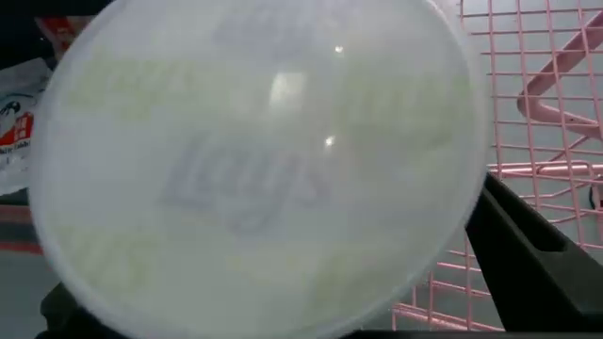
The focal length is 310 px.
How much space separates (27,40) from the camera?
0.567 meters

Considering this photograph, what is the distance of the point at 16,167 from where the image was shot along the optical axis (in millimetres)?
492

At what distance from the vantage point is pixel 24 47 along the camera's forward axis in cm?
58.6

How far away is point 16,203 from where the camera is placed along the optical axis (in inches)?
19.86
